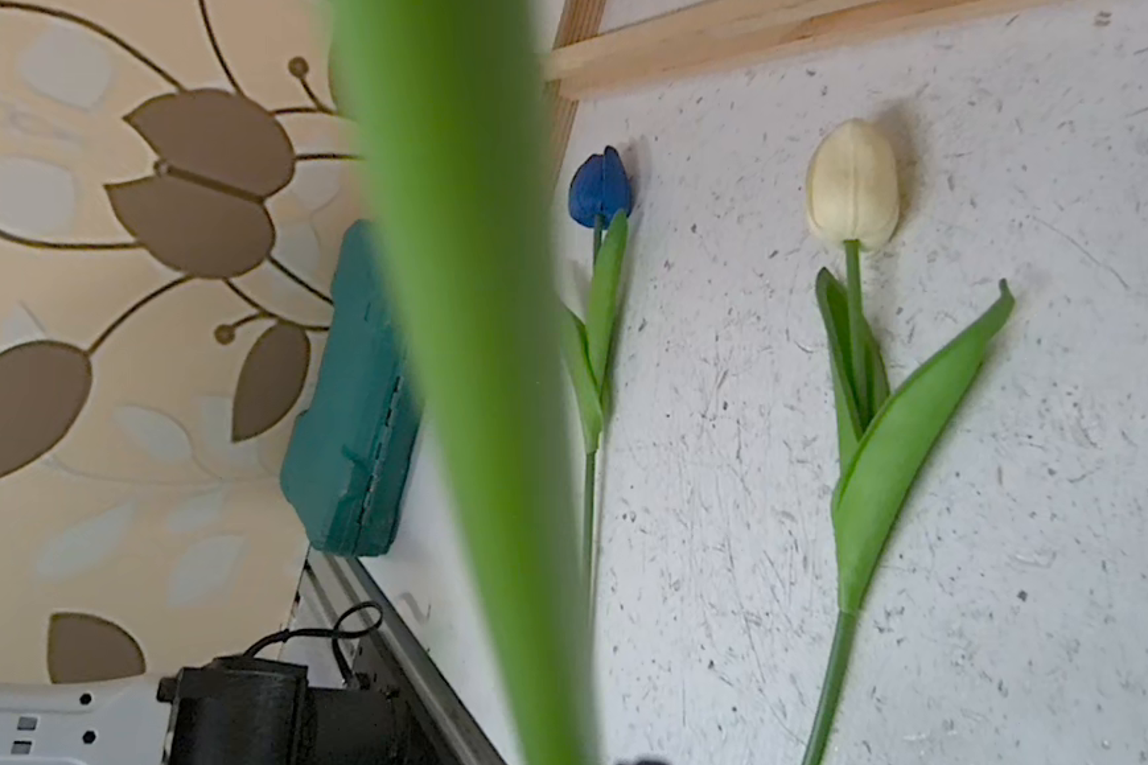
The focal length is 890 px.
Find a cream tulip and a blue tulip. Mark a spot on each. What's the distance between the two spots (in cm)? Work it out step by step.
Cream tulip: pixel (855, 202), depth ≈ 31.5 cm
Blue tulip: pixel (600, 186), depth ≈ 48.6 cm
Gap across the image ≈ 9.1 cm
Depth gap = 48.6 - 31.5 = 17.1 cm
Distance = √(gap across the image² + depth gap²) = √(9.1² + 17.1²) = 19.4 cm
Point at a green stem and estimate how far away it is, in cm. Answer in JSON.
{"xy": [846, 621], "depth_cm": 30.8}
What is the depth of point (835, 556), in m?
0.323
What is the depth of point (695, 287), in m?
0.429
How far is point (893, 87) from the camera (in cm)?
34.9
